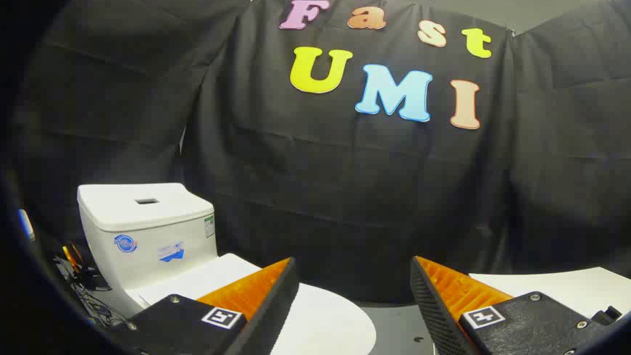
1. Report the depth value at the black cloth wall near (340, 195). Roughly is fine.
The distance between the lens and the black cloth wall near (340, 195) is 101 centimeters.
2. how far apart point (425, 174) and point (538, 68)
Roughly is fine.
Point (425, 174) and point (538, 68) are 95 centimeters apart.
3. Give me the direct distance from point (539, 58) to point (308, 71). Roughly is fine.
Straight-line distance, point (539, 58) to point (308, 71): 130 centimeters.
